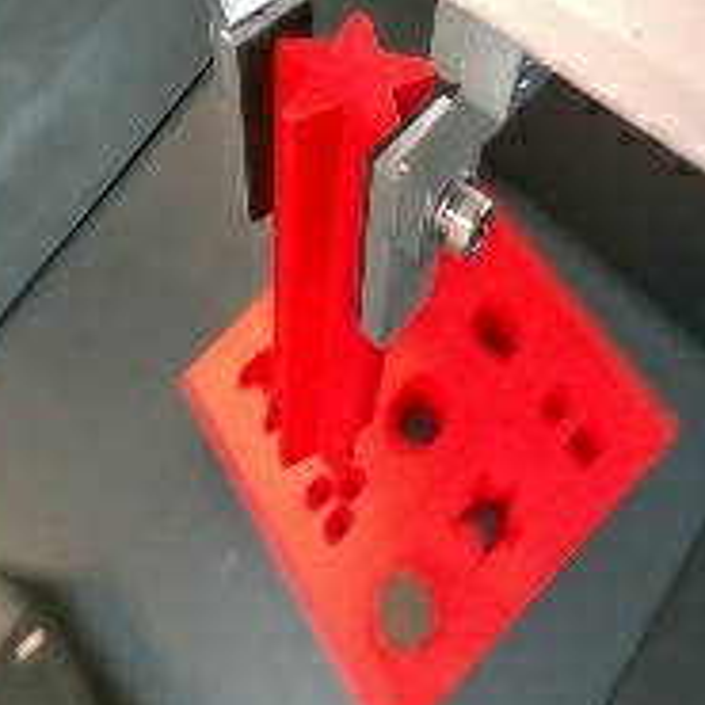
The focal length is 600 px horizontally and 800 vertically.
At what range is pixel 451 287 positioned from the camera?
0.42 metres

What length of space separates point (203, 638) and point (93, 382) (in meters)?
0.18

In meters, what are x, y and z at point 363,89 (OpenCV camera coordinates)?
(0.002, -0.041, 0.123)

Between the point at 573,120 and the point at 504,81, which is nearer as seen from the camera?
the point at 504,81

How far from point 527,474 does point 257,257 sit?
25.0cm

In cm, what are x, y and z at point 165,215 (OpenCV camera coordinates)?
(-16.5, -9.1, 51.2)

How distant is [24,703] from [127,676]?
0.249 feet

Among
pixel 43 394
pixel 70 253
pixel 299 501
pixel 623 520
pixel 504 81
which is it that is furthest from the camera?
pixel 70 253

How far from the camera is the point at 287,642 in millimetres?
412

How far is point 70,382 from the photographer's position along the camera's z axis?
0.48 meters

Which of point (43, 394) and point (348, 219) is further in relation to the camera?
point (43, 394)

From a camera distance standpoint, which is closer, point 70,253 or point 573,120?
point 573,120

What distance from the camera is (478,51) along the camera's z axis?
10.1cm

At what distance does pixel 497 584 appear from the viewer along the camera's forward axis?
367mm

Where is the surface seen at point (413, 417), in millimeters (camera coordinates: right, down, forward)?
(43, 35, 436)

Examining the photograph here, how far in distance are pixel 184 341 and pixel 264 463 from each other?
0.13 m

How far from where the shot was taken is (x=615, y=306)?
0.46 metres

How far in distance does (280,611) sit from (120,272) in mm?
256

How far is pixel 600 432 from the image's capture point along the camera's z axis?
1.270 ft

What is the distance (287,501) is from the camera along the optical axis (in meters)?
0.39

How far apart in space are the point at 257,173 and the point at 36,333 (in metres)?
0.43

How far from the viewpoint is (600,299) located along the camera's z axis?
0.46 metres

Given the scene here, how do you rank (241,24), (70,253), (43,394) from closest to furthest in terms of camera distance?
(241,24), (43,394), (70,253)
